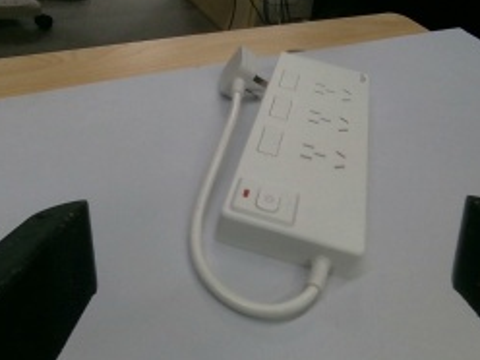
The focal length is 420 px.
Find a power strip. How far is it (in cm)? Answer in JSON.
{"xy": [295, 210], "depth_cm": 24.9}
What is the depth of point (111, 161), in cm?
29.1
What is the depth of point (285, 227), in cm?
23.9
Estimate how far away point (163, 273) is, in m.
0.236
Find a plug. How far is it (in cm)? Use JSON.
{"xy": [240, 68], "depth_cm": 34.3}
